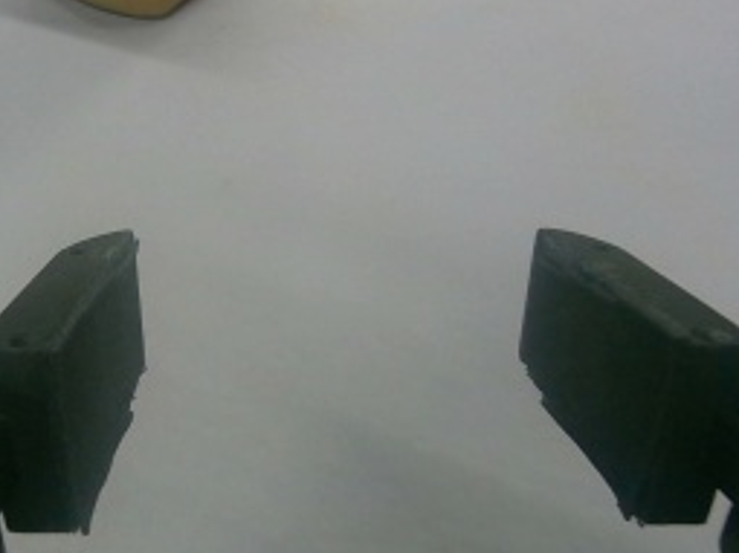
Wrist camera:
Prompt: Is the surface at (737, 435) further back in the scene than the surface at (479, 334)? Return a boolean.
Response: False

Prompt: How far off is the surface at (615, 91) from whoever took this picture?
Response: 22.5cm.

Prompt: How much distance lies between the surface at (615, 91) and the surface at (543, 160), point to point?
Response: 4.6cm.

